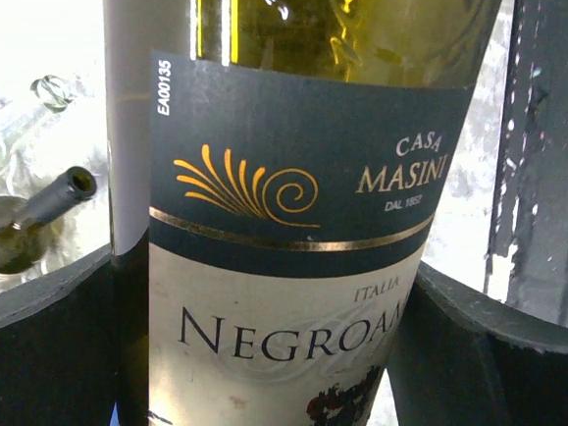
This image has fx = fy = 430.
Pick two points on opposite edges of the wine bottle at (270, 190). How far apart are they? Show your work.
Physical size ≈ 6.3 cm
Edges: (112, 190), (440, 190)
Apparent size = 440 - 112 = 328 px
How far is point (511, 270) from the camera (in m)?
0.26
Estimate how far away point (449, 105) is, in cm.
7.0
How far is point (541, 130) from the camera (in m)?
0.25
